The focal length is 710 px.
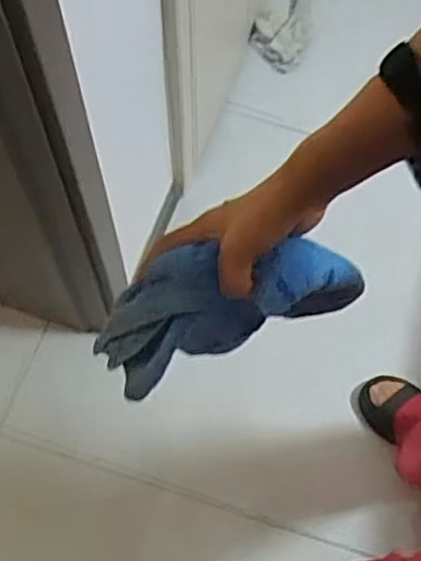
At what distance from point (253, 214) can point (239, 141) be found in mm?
815

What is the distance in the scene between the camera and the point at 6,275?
3.481 ft

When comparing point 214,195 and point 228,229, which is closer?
point 228,229

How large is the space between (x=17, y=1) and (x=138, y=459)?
72.7 centimetres

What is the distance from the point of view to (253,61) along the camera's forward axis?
4.051 ft

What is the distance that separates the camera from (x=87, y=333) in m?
1.15

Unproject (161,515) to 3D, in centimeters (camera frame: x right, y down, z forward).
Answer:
(-7.0, 34.4, 107.3)

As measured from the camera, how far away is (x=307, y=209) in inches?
17.94

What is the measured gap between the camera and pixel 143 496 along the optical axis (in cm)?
107.8

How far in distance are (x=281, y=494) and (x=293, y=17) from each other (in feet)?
2.65

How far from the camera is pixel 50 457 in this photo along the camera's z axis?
42.58 inches

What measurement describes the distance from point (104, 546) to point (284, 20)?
0.92 meters

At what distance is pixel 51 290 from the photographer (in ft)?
3.58

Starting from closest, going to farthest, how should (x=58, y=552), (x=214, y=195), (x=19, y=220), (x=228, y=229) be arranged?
1. (x=228, y=229)
2. (x=19, y=220)
3. (x=58, y=552)
4. (x=214, y=195)

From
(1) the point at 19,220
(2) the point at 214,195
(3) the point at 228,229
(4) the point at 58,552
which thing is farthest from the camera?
(2) the point at 214,195

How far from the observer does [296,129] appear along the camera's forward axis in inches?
49.39

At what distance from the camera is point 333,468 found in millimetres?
1065

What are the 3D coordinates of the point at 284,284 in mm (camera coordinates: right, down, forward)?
(48, 2, 451)

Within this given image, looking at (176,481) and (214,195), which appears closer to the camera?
(176,481)

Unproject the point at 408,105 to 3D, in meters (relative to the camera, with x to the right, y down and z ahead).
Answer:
(0.116, -0.103, 0.404)

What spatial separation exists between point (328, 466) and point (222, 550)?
193 mm

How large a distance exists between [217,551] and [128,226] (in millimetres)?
622
